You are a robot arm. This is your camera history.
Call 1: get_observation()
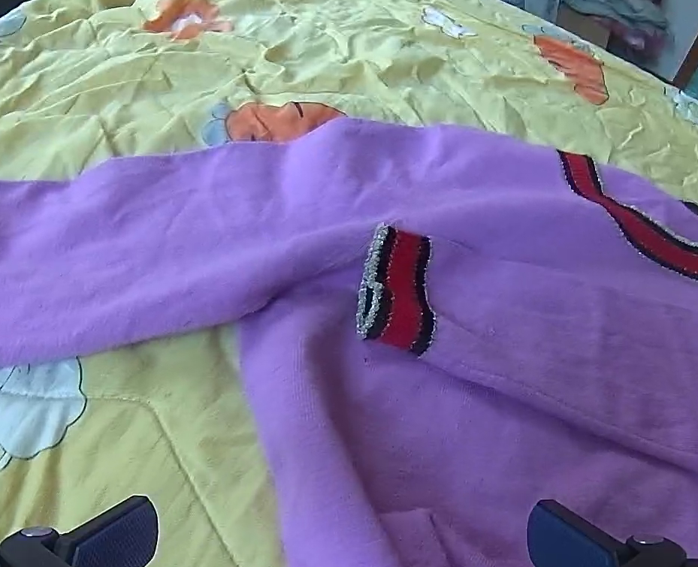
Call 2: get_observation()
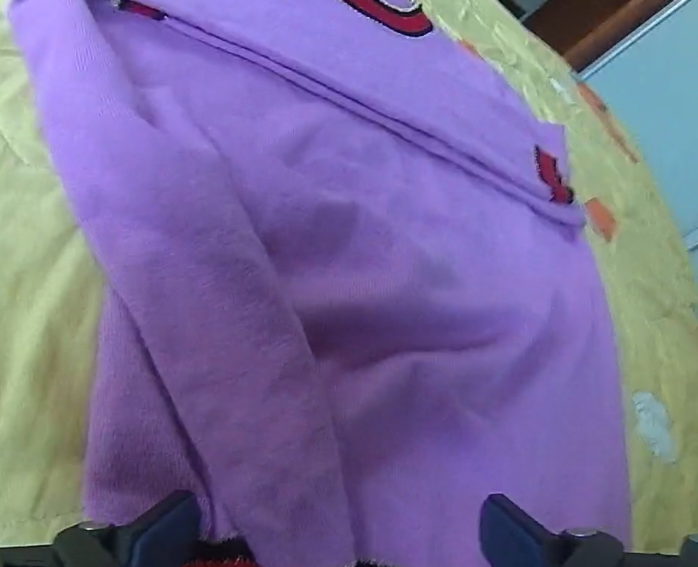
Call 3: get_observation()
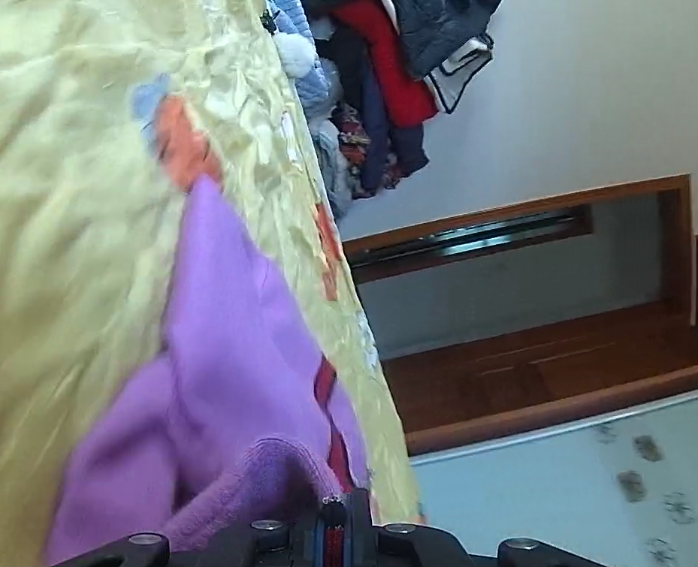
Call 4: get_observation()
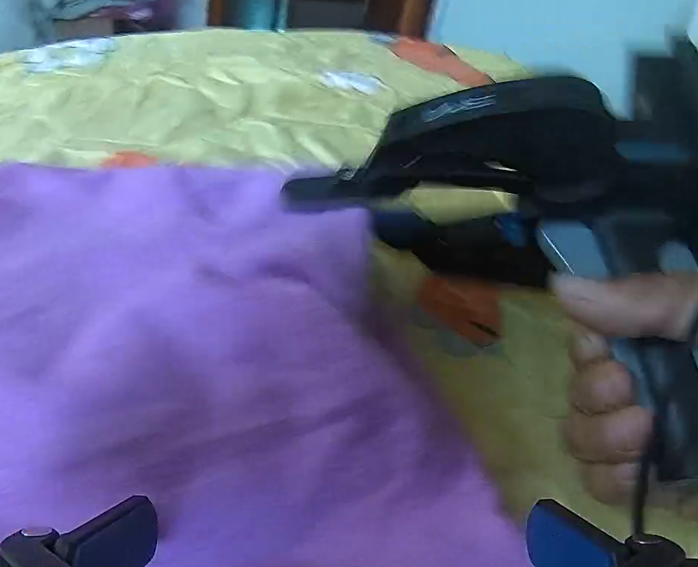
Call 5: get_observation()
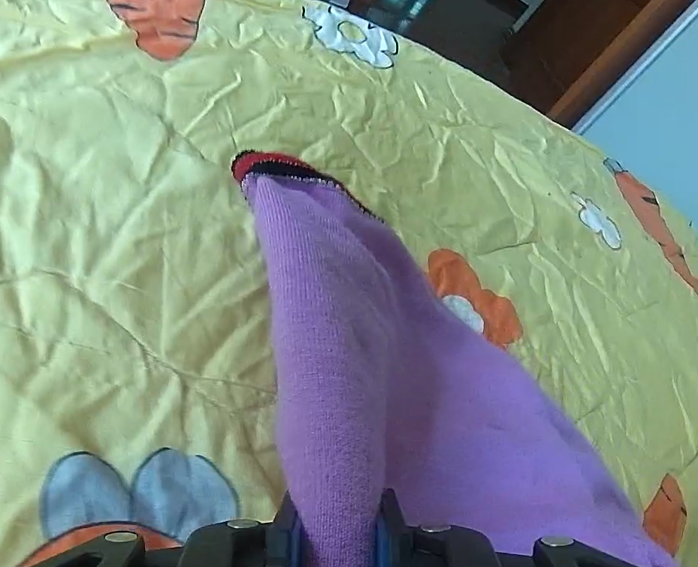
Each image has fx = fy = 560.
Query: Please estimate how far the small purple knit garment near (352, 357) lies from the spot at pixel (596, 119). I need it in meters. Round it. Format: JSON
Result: {"value_m": 1.44}
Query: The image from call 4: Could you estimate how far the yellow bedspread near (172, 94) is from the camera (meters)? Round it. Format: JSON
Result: {"value_m": 0.44}
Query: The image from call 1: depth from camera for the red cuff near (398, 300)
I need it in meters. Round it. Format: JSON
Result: {"value_m": 0.27}
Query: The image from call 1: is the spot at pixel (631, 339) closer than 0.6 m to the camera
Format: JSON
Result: {"value": true}
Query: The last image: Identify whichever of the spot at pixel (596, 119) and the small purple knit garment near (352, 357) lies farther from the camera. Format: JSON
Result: {"value": "spot at pixel (596, 119)"}
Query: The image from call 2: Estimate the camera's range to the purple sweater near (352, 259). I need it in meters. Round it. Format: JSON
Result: {"value_m": 0.24}
